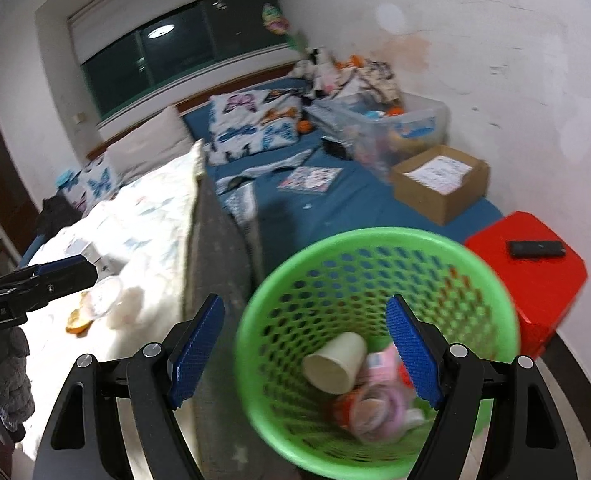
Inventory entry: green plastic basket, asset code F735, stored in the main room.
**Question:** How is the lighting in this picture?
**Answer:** Bright indoor lighting, strongest on the left.

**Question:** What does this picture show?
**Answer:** It shows a black gripper with blue pads over a green basket of small items in a room with a blue-covered seat or bed, pillows and storage boxes.

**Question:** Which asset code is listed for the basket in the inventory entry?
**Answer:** The listed asset code is F735.

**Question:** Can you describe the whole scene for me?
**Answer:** A robot gripper with blue pads reaches over a bright green plastic basket holding a pale cup and some pink and white items. Behind it are a blue-covered seat or bed with butterfly-patterned pillows, a cardboard box and a clear plastic bin full of assorted things. A red object with a black item on top stands to the right, and a surface with a cream cloth is on the left.

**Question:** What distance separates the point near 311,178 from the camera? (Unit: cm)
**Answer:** 97.4 centimetres.

